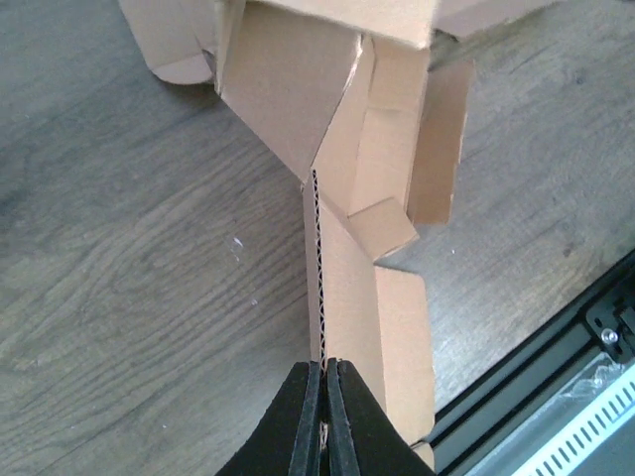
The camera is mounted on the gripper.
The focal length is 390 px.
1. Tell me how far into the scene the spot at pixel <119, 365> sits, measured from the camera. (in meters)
0.371 meters
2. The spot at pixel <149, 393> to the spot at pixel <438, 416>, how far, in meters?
0.289 meters
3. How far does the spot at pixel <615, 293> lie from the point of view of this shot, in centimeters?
42.4 centimeters
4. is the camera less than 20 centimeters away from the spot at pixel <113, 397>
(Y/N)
N
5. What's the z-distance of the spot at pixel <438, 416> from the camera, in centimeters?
39.8 centimeters
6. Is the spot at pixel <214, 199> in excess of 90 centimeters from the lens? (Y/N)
N
